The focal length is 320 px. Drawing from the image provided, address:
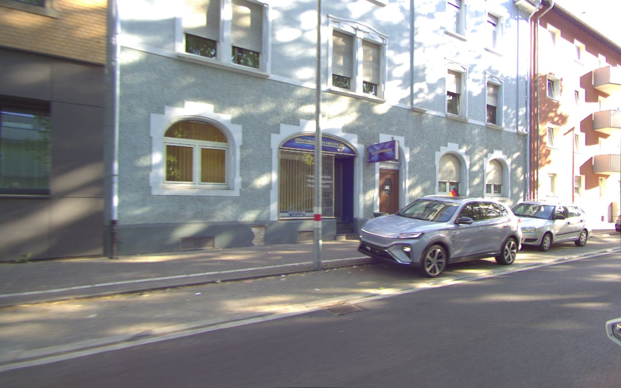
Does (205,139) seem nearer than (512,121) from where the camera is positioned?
Yes

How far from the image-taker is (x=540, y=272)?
689cm

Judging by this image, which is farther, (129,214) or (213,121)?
(213,121)

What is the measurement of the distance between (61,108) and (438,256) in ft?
28.3

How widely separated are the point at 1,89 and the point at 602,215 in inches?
1243

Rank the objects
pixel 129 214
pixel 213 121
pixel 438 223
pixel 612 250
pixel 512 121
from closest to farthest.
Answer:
pixel 438 223 → pixel 129 214 → pixel 213 121 → pixel 612 250 → pixel 512 121

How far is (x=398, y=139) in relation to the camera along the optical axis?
40.6ft

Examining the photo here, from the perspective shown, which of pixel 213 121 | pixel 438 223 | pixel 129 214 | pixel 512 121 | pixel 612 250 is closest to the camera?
pixel 438 223

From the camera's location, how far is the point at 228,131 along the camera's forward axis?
8987 millimetres

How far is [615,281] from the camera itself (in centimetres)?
597

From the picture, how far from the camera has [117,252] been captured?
24.9ft

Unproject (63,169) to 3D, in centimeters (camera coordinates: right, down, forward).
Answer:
(-544, -57, 694)

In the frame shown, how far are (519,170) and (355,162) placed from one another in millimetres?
11109

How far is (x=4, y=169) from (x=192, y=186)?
3.94 m

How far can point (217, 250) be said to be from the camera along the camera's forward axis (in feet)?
27.1

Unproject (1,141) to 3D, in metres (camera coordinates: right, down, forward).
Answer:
(-6.90, -1.18, 7.05)

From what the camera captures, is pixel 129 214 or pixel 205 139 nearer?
pixel 129 214

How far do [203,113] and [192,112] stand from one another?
292 mm

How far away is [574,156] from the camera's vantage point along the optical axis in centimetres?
2020

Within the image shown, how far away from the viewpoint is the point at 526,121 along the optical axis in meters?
17.4

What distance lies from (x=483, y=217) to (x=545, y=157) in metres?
14.5

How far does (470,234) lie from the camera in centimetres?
713

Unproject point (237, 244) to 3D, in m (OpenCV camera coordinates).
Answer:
(-2.12, 1.32, 9.01)
